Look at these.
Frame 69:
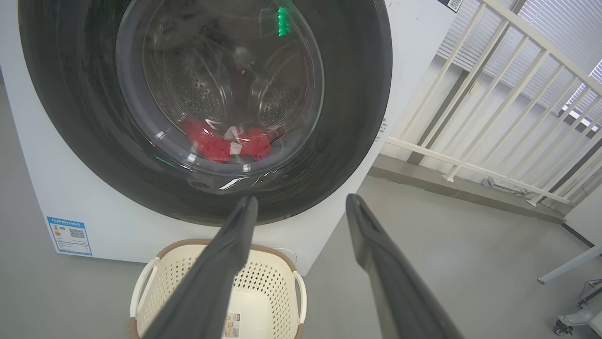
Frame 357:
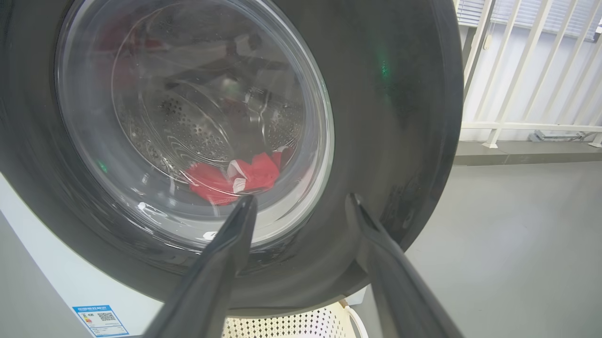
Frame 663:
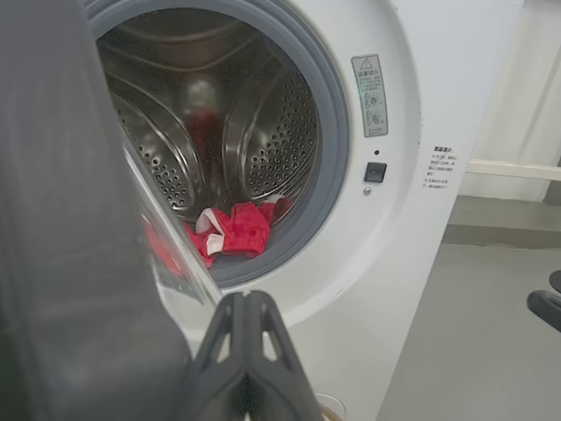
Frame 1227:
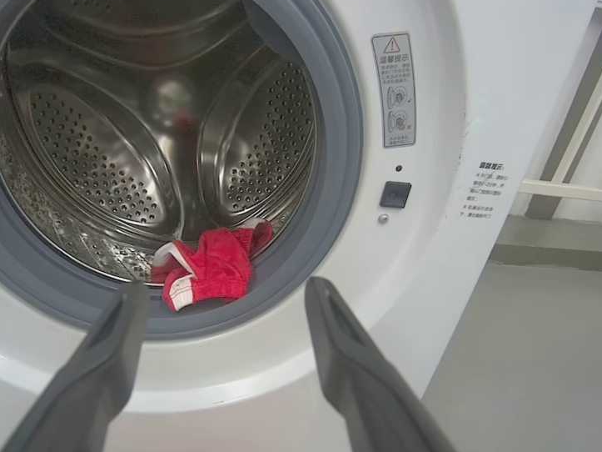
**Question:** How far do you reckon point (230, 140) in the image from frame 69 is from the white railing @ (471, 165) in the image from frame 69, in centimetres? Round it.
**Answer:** About 203 centimeters

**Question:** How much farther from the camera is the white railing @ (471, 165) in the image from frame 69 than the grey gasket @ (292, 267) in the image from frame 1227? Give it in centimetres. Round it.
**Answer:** 144 centimeters

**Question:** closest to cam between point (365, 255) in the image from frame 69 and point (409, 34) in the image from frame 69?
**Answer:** Point (365, 255) in the image from frame 69

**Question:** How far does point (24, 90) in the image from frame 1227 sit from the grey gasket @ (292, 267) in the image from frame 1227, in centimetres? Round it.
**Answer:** About 54 centimeters

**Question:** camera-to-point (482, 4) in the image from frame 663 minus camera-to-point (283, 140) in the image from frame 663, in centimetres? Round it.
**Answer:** About -42 centimeters

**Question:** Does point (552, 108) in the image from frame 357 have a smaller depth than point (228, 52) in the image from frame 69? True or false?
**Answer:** False

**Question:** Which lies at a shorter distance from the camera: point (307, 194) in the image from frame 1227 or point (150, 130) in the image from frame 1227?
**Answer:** Point (307, 194) in the image from frame 1227

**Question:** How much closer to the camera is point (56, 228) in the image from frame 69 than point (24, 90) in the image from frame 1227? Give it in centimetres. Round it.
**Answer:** 14 centimeters

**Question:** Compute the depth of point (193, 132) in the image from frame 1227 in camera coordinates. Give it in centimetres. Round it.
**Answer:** About 66 centimeters

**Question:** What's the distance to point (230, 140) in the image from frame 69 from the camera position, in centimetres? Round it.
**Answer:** About 48 centimeters

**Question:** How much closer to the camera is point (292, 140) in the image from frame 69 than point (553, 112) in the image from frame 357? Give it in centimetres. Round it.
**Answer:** 117 centimeters

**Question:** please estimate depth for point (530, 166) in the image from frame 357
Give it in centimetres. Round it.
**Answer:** About 152 centimeters

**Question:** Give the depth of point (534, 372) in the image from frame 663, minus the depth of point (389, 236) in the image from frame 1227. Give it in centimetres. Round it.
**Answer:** 58 centimeters

